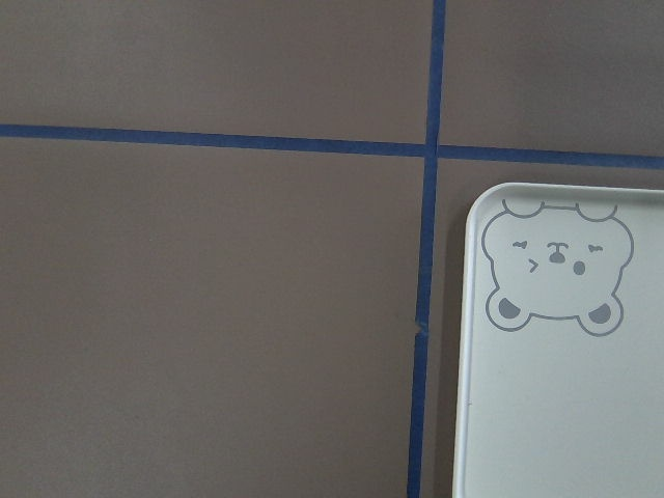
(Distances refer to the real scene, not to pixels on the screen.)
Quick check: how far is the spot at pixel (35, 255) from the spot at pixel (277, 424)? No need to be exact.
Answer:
23cm
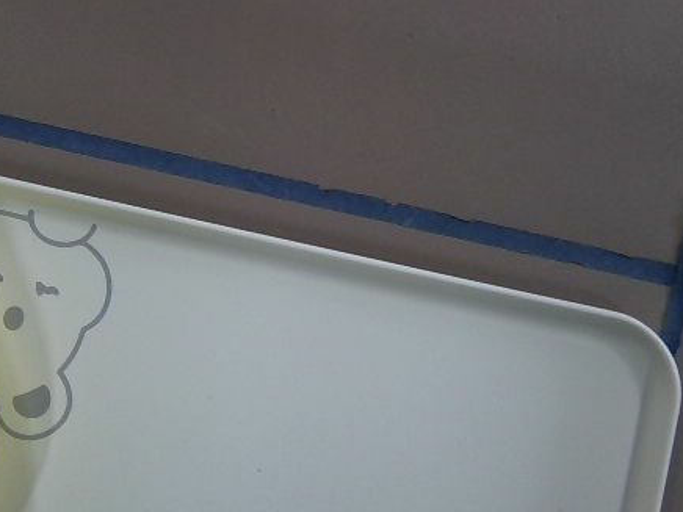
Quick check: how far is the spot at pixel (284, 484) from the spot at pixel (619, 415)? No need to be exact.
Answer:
15cm
